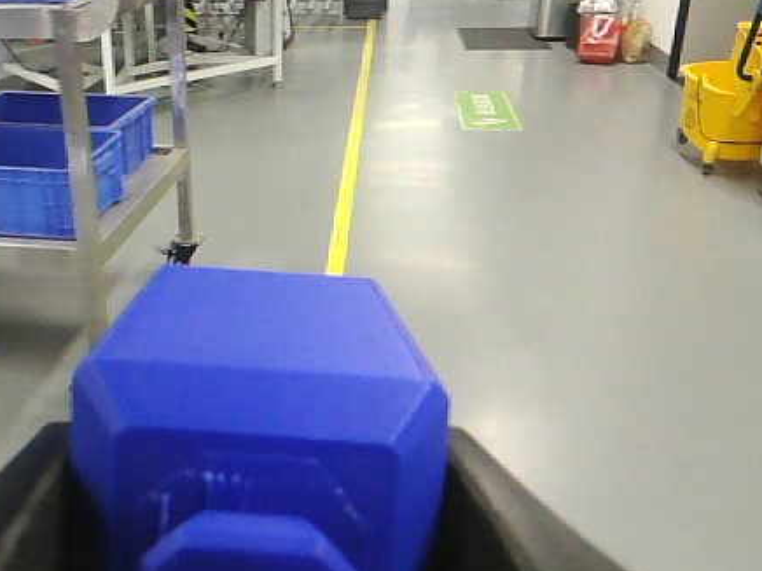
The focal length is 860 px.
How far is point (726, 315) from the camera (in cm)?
230.7
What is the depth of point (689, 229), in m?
2.82
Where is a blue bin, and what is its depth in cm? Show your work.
Location: (261, 435)
Endpoints: (90, 494), (441, 494)
Size in the image = 441 - 90 = 351 px
Real size ≈ 4.1 cm
Distance = focal length · real size / size in the image = 860 · 4.1 / 351 = 10.0 cm
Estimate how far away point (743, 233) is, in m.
2.78
